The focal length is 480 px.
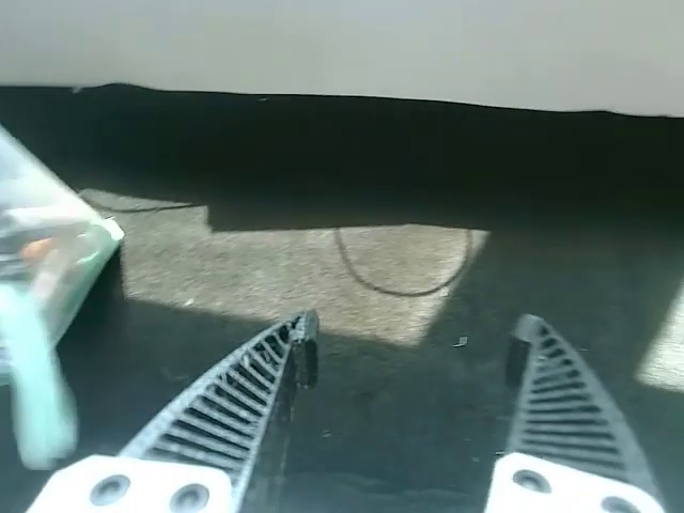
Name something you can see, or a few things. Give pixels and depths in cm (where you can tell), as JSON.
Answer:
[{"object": "pouch", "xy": [48, 258]}, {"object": "white wall", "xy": [342, 44], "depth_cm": 35.1}, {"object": "thin dark cable", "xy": [406, 294]}]

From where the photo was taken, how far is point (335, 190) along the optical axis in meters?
0.41

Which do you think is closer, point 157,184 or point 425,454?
point 425,454

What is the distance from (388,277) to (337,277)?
0.130 feet

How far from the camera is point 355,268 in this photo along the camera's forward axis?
0.38 meters

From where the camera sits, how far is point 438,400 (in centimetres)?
32.7

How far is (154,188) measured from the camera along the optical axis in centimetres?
43.8

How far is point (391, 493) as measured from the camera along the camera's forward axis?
1.012 ft

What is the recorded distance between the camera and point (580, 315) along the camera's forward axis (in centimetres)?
33.5

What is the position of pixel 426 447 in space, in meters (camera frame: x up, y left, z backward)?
(-0.129, -0.059, -0.316)

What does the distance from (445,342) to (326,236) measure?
12.4 cm

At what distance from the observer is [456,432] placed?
1.040 feet

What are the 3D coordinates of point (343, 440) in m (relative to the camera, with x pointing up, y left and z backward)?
(-0.128, -0.005, -0.326)

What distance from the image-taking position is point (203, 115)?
46.3cm

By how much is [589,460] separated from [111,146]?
479 millimetres

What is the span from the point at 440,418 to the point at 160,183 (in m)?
0.31
